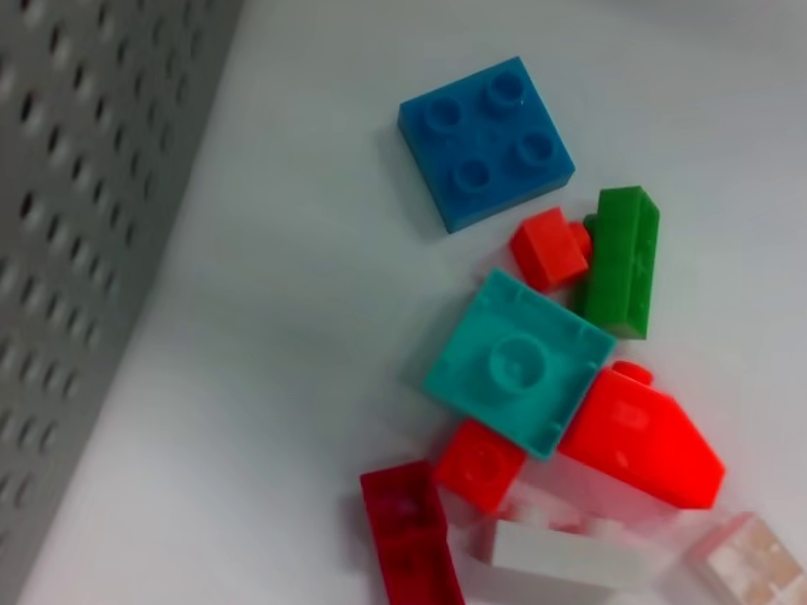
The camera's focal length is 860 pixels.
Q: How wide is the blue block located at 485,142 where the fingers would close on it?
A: I'd estimate 32 millimetres.
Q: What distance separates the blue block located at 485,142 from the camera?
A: I'd estimate 196 millimetres.
